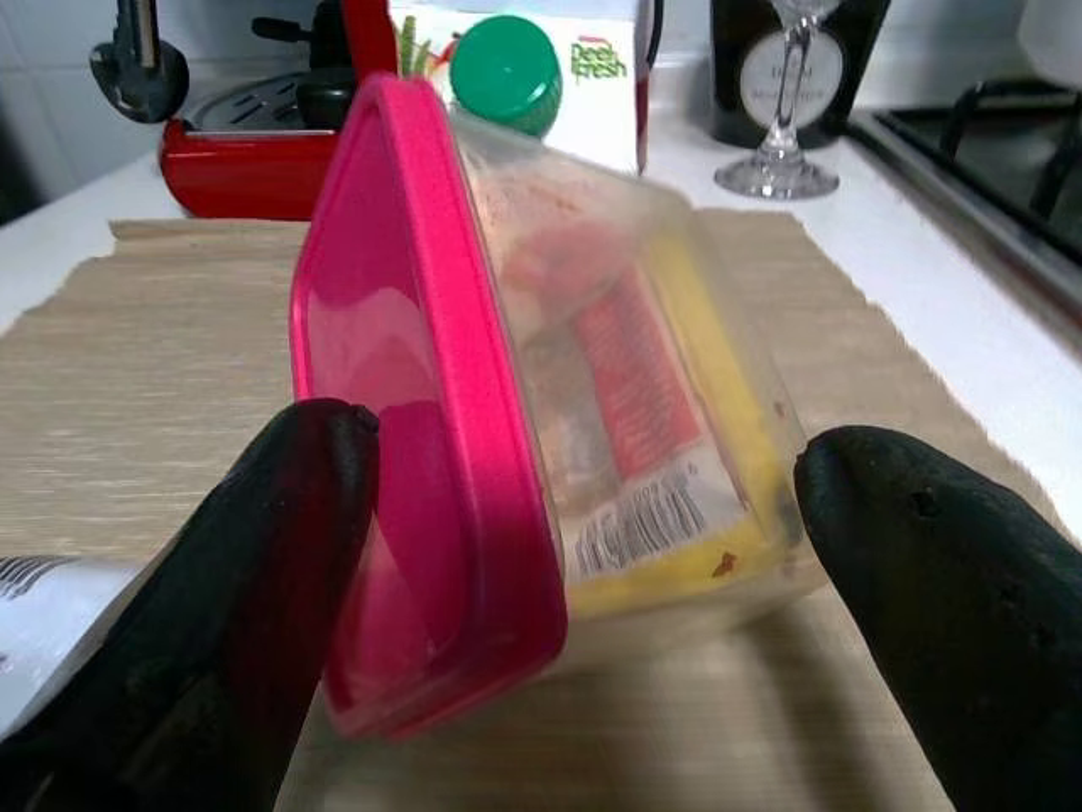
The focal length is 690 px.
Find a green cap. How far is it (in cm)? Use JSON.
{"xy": [509, 70], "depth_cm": 18.2}
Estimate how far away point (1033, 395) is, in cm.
20.8
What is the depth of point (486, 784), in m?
0.12
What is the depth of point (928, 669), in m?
0.07
